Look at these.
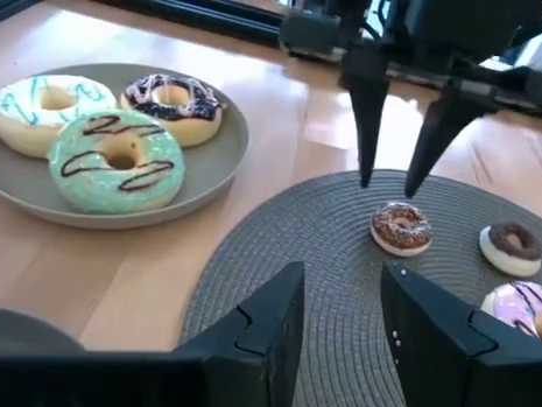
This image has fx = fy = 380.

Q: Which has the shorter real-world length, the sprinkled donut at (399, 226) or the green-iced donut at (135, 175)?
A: The sprinkled donut
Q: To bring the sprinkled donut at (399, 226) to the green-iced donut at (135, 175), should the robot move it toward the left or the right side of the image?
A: Left
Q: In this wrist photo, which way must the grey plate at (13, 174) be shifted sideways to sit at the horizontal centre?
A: Right
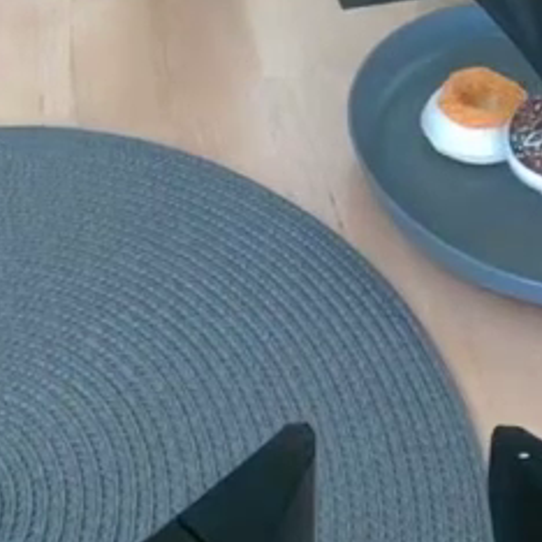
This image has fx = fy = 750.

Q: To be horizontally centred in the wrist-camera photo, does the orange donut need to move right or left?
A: Left
